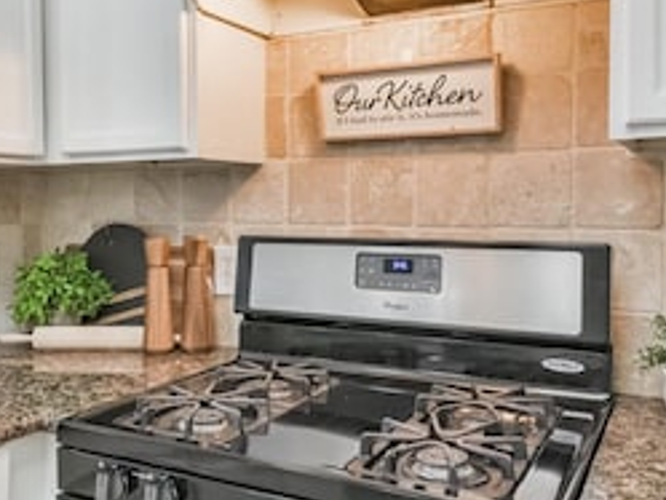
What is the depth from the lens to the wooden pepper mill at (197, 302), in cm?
181.1
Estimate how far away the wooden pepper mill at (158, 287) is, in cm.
180.1
